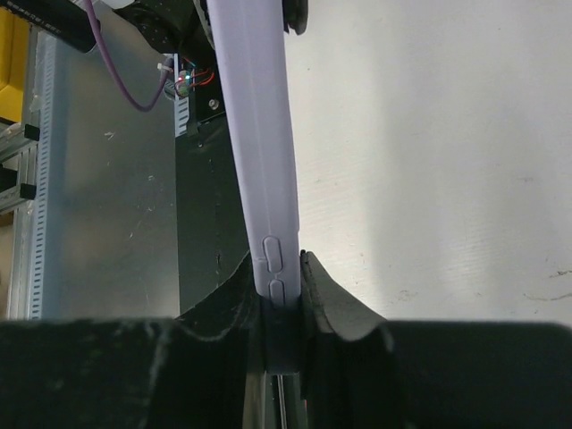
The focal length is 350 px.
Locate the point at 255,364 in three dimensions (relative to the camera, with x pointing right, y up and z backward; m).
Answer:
(-0.007, -0.032, -0.074)

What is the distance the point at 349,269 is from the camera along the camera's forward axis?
342 mm

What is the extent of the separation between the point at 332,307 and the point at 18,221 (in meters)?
0.805

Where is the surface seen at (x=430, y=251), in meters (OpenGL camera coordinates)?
(0.127, -0.031, -0.309)

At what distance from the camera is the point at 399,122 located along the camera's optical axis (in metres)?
0.342

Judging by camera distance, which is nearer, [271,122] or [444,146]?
[271,122]

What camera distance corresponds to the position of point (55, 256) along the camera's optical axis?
600 millimetres

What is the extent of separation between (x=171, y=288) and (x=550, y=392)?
18.36 inches

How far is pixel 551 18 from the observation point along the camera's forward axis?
29.3cm

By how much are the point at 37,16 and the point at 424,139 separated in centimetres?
63.2

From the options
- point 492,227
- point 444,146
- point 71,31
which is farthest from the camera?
point 71,31

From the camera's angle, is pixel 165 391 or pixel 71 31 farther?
pixel 71 31

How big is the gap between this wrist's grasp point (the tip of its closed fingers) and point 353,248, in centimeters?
20.6

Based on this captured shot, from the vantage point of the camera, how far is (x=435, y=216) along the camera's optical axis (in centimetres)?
31.2

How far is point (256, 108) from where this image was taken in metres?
0.070

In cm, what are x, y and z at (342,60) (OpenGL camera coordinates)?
(6.1, 17.4, -38.3)

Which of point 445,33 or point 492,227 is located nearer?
point 492,227

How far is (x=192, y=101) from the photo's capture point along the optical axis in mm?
480

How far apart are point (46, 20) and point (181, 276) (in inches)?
19.36

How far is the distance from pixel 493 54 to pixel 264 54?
0.331 metres

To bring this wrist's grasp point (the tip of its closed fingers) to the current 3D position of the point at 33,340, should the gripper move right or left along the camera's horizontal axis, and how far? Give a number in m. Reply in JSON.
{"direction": "left", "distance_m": 0.022}

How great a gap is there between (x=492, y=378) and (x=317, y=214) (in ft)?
1.110

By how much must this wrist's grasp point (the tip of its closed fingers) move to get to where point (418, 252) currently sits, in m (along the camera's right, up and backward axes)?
(0.120, -0.014, -0.165)

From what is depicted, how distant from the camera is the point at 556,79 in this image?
284 millimetres

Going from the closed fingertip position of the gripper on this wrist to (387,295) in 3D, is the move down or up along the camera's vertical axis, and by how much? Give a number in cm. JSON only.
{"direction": "down", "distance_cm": 5.5}

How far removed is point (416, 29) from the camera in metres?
0.348

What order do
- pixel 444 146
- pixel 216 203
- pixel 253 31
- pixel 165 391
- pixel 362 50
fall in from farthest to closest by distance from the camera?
1. pixel 216 203
2. pixel 362 50
3. pixel 444 146
4. pixel 253 31
5. pixel 165 391
